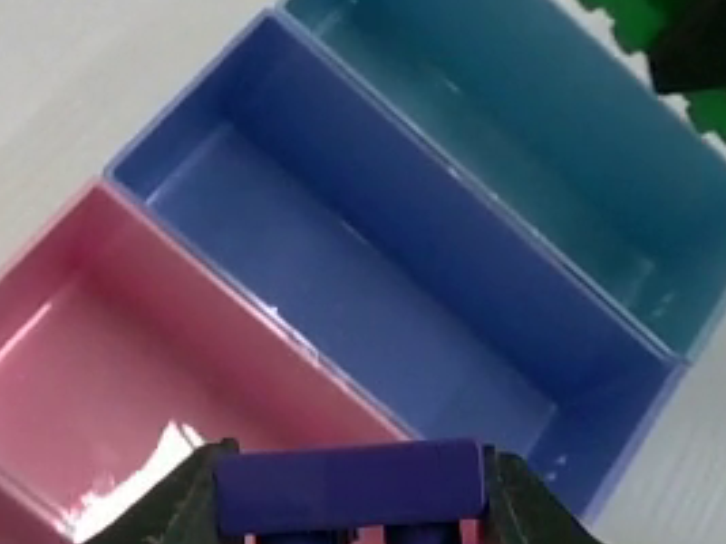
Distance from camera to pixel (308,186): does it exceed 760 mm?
no
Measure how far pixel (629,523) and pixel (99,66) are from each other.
That's roughly 246 mm.
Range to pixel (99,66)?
It's about 371 mm away.
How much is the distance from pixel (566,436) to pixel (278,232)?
~120 mm
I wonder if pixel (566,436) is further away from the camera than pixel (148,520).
yes
